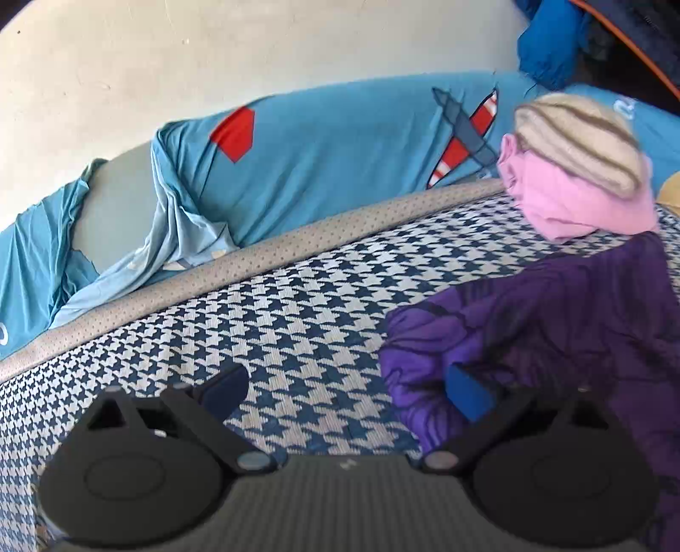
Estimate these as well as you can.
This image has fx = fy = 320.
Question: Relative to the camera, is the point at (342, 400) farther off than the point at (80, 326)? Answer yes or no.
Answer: no

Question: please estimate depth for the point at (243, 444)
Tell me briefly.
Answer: Looks like 6.3 cm.

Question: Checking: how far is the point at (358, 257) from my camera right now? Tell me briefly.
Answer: About 31.5 cm.

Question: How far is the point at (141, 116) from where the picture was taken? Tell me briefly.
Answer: Roughly 30.4 cm from the viewpoint.

